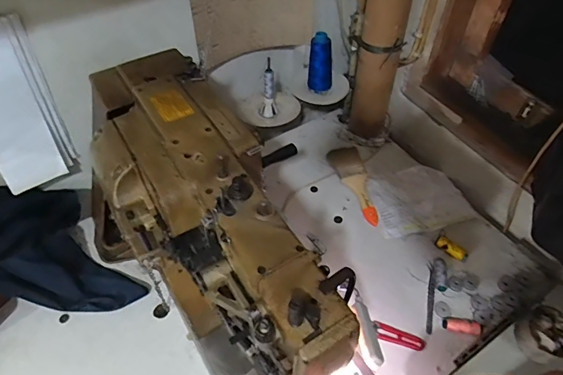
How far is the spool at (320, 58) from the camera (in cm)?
83.9
